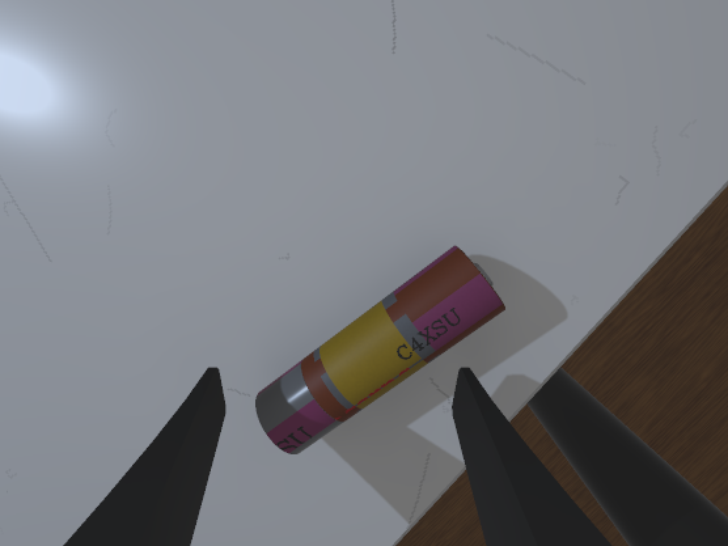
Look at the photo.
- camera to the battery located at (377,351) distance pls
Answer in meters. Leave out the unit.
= 0.10
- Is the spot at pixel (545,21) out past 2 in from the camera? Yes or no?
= Yes.
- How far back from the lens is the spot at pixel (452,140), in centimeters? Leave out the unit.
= 12
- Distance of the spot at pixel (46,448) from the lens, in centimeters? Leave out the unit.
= 14
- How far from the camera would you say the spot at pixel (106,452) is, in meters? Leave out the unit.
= 0.14
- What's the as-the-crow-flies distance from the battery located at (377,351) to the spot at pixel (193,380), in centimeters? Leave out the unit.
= 7
